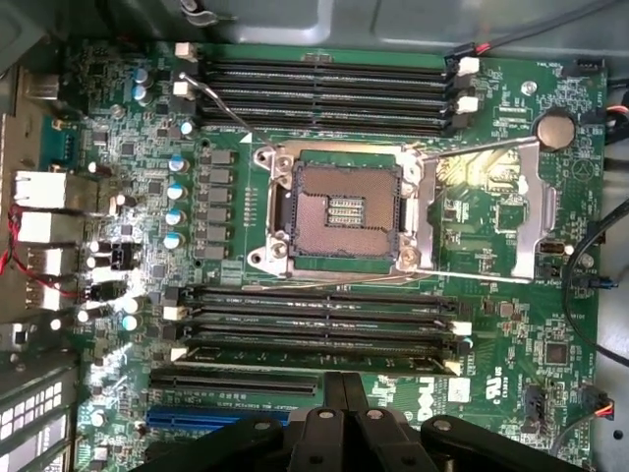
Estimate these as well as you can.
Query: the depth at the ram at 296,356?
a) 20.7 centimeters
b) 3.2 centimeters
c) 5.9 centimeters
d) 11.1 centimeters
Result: a
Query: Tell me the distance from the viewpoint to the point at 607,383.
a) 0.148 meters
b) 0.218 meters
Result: b
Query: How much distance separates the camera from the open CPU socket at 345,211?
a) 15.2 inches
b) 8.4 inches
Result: b
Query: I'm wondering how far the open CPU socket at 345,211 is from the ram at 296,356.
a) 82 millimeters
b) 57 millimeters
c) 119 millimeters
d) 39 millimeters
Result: a
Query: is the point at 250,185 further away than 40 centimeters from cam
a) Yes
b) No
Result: b
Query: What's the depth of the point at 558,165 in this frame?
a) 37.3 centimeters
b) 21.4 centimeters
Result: b
